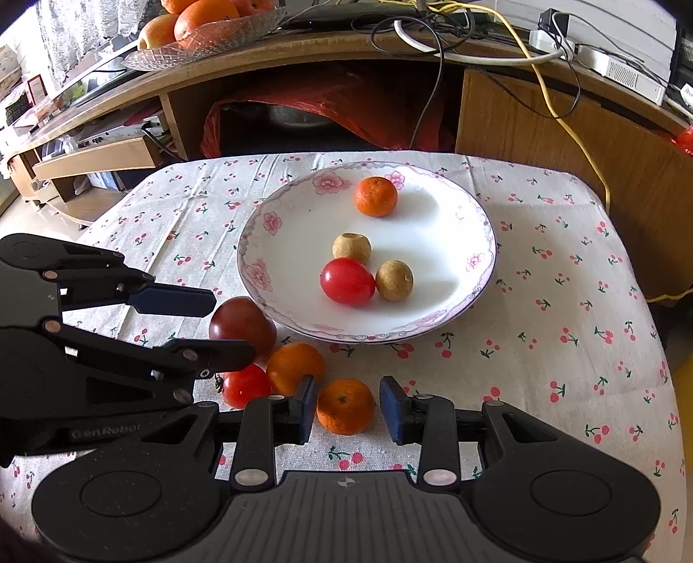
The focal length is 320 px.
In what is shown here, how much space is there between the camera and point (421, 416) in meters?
0.094

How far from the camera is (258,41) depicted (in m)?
0.292

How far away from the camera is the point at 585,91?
0.670 feet

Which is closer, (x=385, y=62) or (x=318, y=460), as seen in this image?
(x=318, y=460)

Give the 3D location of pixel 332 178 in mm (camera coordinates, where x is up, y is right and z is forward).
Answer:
(110, -15, 266)

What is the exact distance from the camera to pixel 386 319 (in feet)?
0.637

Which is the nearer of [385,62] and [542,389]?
[542,389]

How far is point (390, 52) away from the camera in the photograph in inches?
8.61

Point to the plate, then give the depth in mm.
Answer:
(472, 234), 213 mm

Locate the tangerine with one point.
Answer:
(344, 406)

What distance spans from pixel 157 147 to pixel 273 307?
380 mm

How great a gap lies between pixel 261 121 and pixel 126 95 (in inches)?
8.60

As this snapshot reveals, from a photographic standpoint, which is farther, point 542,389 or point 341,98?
point 341,98

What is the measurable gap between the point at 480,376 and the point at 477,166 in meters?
0.218

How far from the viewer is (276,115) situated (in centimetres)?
41.1

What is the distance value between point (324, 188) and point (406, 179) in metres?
0.071

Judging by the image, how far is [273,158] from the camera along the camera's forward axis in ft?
1.071

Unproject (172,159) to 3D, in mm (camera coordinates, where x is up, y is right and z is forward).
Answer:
(225, -273, 405)

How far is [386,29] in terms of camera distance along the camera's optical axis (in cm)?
24.7
